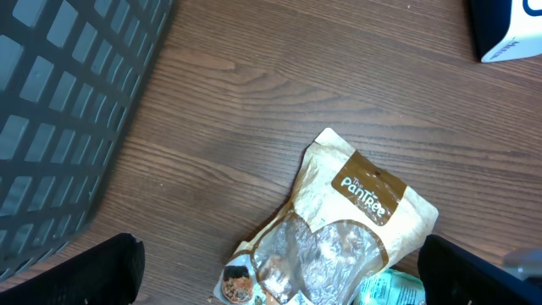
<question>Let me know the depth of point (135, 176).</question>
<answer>319 mm, roughly.</answer>
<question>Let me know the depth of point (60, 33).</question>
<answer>163 mm, roughly.</answer>
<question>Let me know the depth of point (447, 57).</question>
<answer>346 mm, roughly.</answer>
